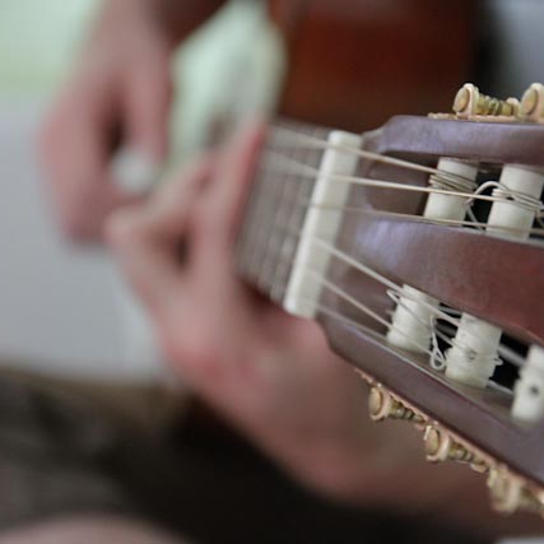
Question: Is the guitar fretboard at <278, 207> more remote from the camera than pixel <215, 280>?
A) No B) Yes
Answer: A)

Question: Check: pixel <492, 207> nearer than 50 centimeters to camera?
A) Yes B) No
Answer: A)

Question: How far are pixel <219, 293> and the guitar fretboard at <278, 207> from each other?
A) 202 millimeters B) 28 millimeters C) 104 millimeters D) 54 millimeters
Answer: C)

